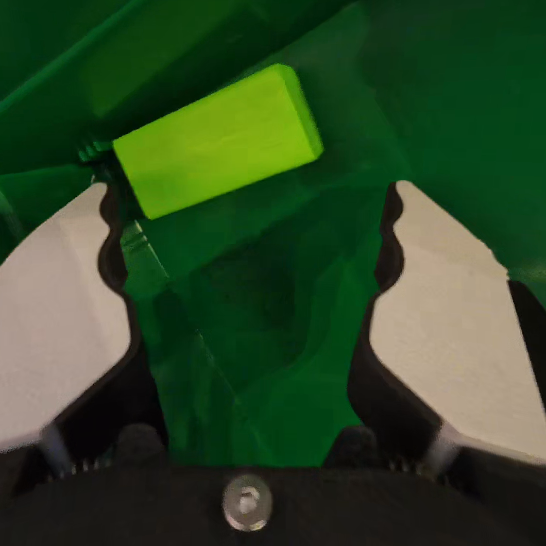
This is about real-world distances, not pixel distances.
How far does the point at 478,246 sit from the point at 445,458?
0.050 m

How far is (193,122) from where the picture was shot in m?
0.121

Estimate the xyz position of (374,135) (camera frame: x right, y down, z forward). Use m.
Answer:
(0.035, -0.049, 0.142)

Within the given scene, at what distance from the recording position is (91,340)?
0.074 m

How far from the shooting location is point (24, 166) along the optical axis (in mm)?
128

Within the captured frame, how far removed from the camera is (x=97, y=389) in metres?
0.067

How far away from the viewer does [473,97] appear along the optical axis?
0.431ft

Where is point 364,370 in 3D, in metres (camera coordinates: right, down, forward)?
(0.015, 0.016, 0.075)

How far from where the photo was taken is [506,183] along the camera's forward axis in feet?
0.460

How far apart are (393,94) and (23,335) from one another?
0.127m

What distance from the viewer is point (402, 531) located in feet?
0.171

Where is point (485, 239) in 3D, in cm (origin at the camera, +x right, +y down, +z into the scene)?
(7.4, -1.3, 15.0)

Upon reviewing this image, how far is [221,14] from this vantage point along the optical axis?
0.091m

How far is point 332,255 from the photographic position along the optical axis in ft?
0.536
